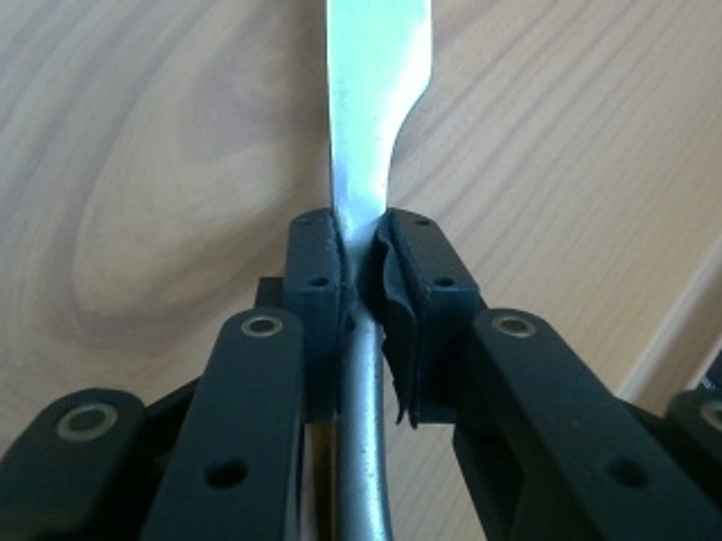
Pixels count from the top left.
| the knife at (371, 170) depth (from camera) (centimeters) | 10.1 |
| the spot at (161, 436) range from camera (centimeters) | 6.5 |
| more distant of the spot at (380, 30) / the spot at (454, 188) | spot at (454, 188) |
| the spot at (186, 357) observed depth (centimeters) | 10.8 |
